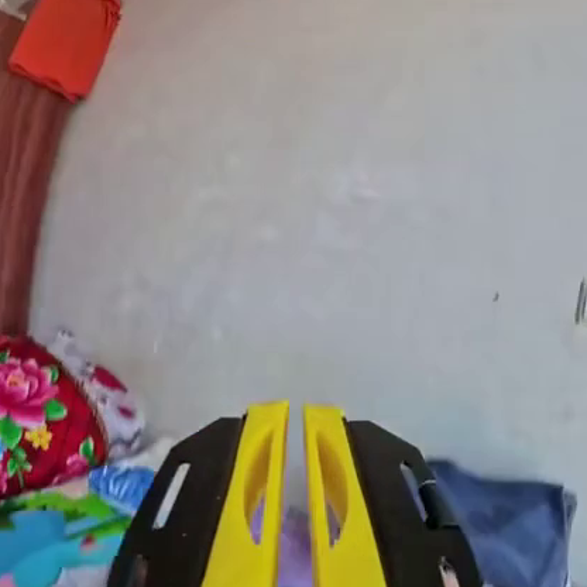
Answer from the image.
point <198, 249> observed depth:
1.6 m
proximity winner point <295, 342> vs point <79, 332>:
point <295, 342>
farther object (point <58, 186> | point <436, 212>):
point <58, 186>
